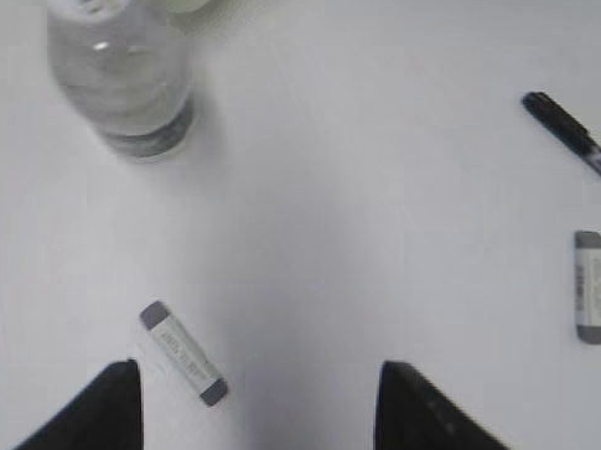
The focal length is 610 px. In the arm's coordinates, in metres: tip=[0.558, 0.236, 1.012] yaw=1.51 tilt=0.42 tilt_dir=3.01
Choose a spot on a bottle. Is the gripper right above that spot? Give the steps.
Bottle: at (120, 66)
Spot straight below the gripper: (237, 318)
Gap right in the picture ≈ -0.046 m
Gap up in the picture ≈ 0.101 m
Picture right, in the arm's axes = (cos(yaw), sin(yaw)) = (cos(1.51), sin(1.51)) = (0.061, 0.998)
Picture up, in the arm's axes = (-sin(yaw), cos(yaw)) = (-0.998, 0.061)
Move = gap right × picture right + gap up × picture up = -0.046 × (0.061, 0.998) + 0.101 × (-0.998, 0.061) = (-0.104, -0.040) m
Goal = tip + move = (0.558, 0.236) + (-0.104, -0.040) = (0.454, 0.196) m
Distance to move = √((-0.104)² + (-0.040)²) = 0.111 m
Lined up (within 0.02 m)? 0.111 ≥ 0.02, so no
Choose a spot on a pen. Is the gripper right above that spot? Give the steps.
Pen: at (585, 150)
Spot straight below the gripper: (237, 318)
Gap right in the picture ≈ 0.204 m
Gap up in the picture ≈ 0.101 m
Picture right, in the arm's axes = (cos(yaw), sin(yaw)) = (cos(1.51), sin(1.51)) = (0.061, 0.998)
Picture up, in the arm's axes = (-sin(yaw), cos(yaw)) = (-0.998, 0.061)
Move = gap right × picture right + gap up × picture up = 0.204 × (0.061, 0.998) + 0.101 × (-0.998, 0.061) = (-0.088, 0.210) m
Goal = tip + move = (0.558, 0.236) + (-0.088, 0.210) = (0.470, 0.446) m
Distance to move = √((-0.088)² + 0.210²) = 0.228 m
Lined up (within 0.02 m)? 0.228 ≥ 0.02, so no
